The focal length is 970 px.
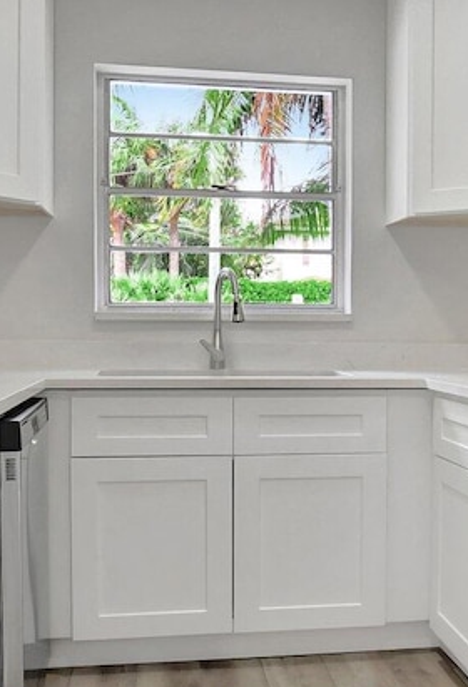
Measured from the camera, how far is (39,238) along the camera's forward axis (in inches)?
138

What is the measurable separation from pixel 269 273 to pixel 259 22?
90 cm

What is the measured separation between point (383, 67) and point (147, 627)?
2179mm

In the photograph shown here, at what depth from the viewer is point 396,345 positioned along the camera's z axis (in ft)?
11.9

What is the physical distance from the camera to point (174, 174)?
3.69 meters

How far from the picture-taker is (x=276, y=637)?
3022 millimetres

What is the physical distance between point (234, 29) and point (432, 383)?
1.54 meters

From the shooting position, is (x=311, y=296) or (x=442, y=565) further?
(x=311, y=296)

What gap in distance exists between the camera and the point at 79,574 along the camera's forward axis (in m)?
2.92

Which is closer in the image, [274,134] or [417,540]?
[417,540]

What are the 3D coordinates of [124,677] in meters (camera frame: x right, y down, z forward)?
(-0.33, 1.01, 2.89)

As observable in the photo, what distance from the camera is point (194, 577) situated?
9.69 feet

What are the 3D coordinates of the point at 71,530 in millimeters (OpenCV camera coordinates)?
(-483, 563, 2920)

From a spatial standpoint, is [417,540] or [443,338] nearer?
[417,540]

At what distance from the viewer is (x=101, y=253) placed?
3.57m

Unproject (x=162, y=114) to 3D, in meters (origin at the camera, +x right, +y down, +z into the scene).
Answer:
(-0.25, -0.83, 3.69)

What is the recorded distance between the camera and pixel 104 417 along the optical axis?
2.94 m

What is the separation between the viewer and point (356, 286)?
143 inches

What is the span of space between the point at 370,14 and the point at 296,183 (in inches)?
26.2

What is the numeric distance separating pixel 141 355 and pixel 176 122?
2.88 ft

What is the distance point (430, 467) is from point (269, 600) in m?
0.66
